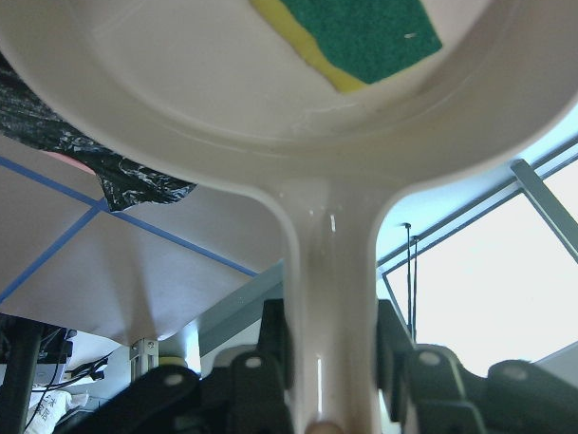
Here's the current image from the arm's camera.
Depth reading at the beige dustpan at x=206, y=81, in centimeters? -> 18.5cm
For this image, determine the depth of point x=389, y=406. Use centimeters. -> 12.0cm
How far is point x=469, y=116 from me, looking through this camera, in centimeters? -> 17.1cm
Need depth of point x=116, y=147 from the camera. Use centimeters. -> 13.4cm
